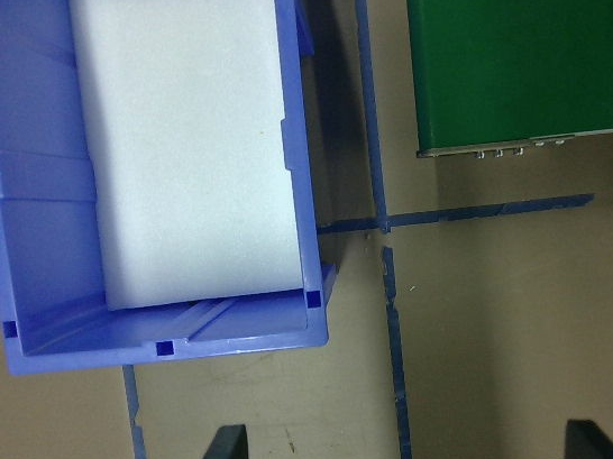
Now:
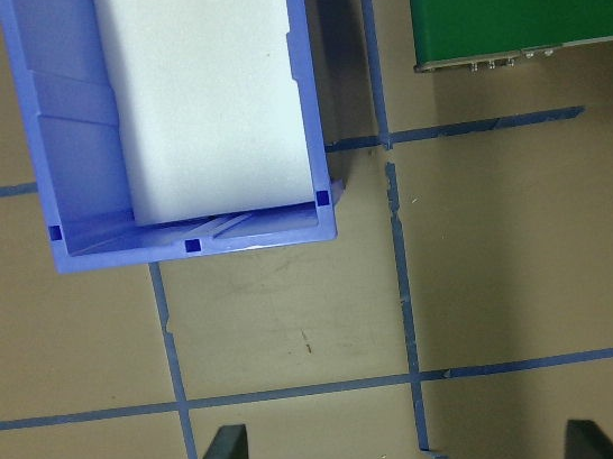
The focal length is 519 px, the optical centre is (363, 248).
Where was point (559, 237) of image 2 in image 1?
[568, 331]
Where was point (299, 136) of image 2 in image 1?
[290, 218]
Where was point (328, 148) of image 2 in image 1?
[321, 232]
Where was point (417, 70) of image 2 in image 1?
[419, 155]
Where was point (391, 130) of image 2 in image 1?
[389, 213]
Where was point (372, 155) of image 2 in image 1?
[368, 238]
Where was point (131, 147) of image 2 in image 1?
[108, 225]
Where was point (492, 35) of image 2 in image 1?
[500, 123]
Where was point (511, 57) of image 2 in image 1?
[520, 146]
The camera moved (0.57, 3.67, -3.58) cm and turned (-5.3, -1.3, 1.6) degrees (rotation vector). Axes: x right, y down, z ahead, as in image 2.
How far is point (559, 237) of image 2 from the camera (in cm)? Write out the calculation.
In image 1: (568, 331)
Lens distortion: small
Without the rotation = (568, 331) rotated by (5.3, 1.3, -1.6) degrees = (581, 277)
Shift in y = 277 - 237 = 40 px
Pixels from centre = 277 - 248 = 29 px
Depth = (focal length * move down - pixels from centre * move ahead) / shift = (519 * 3.67 - 29 * (-3.58)) / 40 = (1904.73 - (-103.82)) / 40 = 2008.55 / 40 = 50.2 cm
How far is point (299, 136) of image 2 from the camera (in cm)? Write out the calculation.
In image 1: (290, 218)
Lens distortion: small
Without the rotation = (290, 218) rotated by (5.3, 1.3, -1.6) degrees = (300, 172)
Shift in y = 172 - 136 = 36 px
Pixels from centre = 172 - 248 = -76 px
Depth = (focal length * move down - pixels from centre * move ahead) / shift = (519 * 3.67 - (-76) * (-3.58)) / 36 = (1904.73 - 272.08) / 36 = 1632.65 / 36 = 45.4 cm
